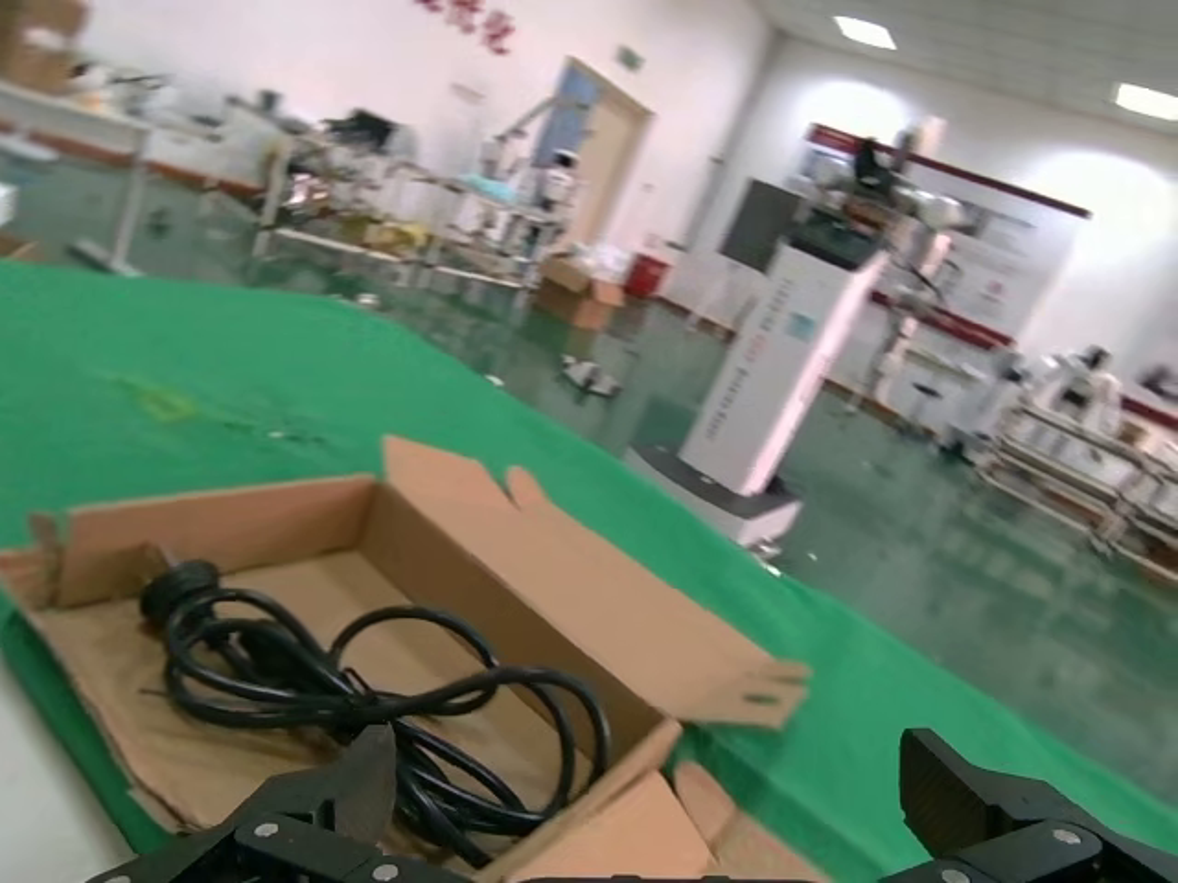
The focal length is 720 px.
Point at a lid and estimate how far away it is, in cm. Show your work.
Position in the image: (676, 653)
Opposite edges: (385, 446), (782, 724)
Apparent span = √((782 - 385)² + (724 - 446)²) = 485 px
Physical span ≈ 31.1 cm
Distance from the camera = focal length · physical span / apparent span = 720 · 31.1 / 485 = 46.2 cm
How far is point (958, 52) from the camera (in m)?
5.702
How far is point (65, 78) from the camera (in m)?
2.279
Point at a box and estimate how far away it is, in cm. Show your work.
Position in the image: (578, 298)
Opposite edges: (542, 278), (612, 313)
Apparent span = √((612 - 542)² + (313 - 278)²) = 78 px
Physical span ≈ 65.4 cm
Distance from the camera = focal length · physical span / apparent span = 720 · 65.4 / 78 = 603.7 cm
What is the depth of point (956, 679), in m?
0.640
